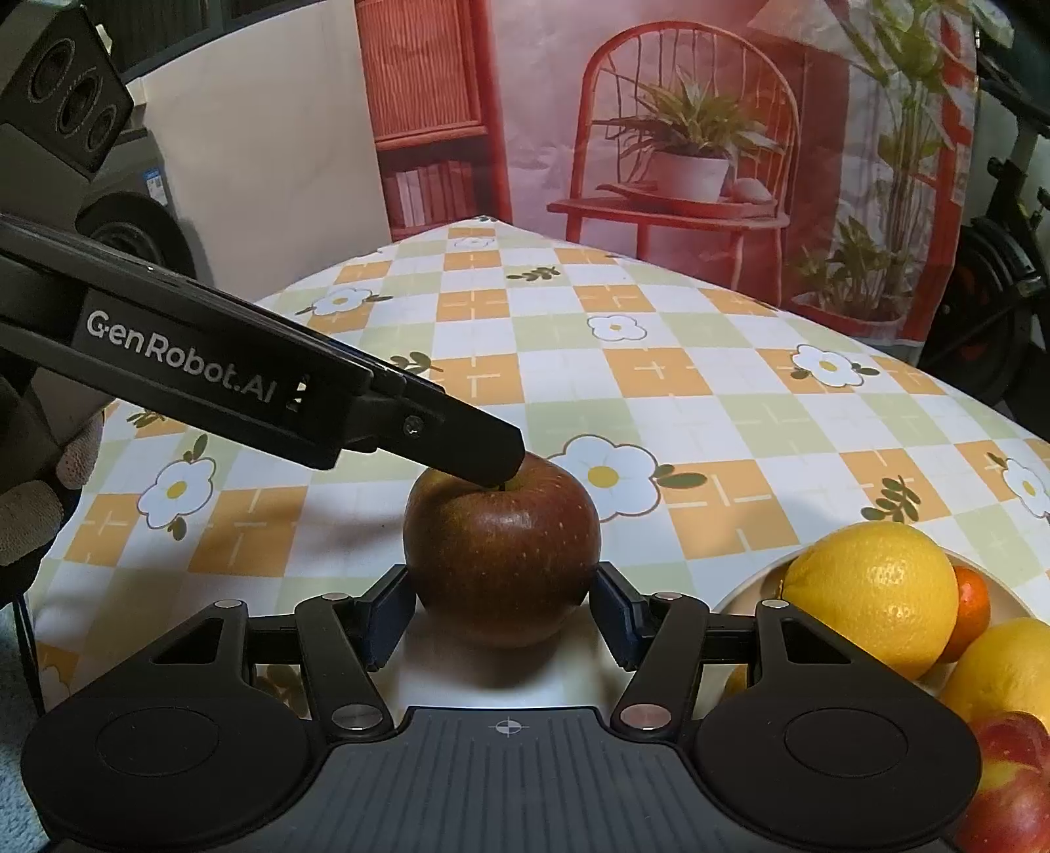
The checked tablecloth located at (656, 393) appears at a camera distance of 0.27 m.
The span of the dark red apple from edge to edge is 0.05 m.
From the checked tablecloth to the dark red apple located at (501, 544) it is 0.19 m.
Comparing the dark red apple with the grey appliance, the object at greater depth is the grey appliance.
